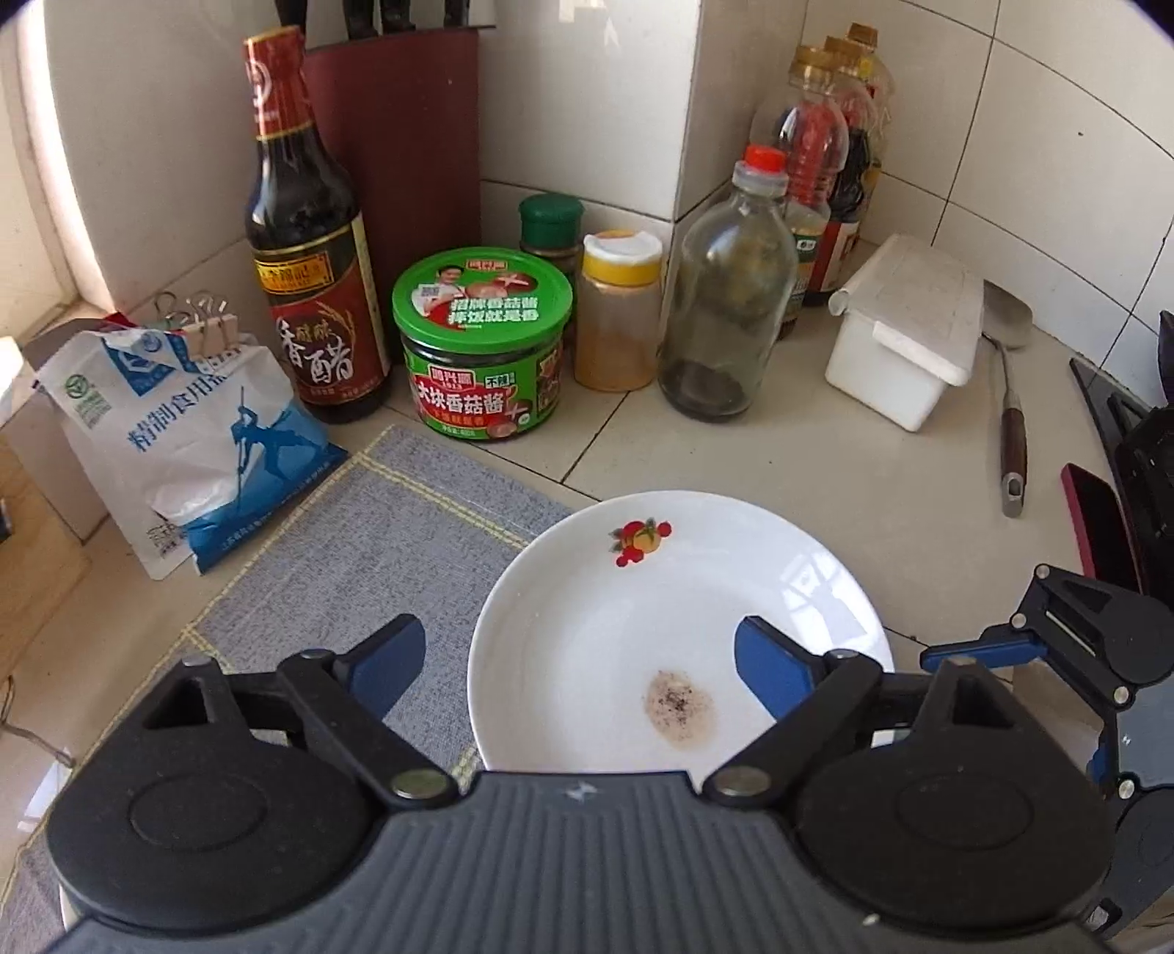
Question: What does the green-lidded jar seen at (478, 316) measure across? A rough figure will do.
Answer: 9 centimeters

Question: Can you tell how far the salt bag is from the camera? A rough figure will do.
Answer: 24 centimeters

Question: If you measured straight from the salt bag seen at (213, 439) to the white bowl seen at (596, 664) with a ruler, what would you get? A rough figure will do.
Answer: 23 centimeters

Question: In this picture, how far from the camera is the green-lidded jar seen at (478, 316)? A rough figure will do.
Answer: 28 centimeters

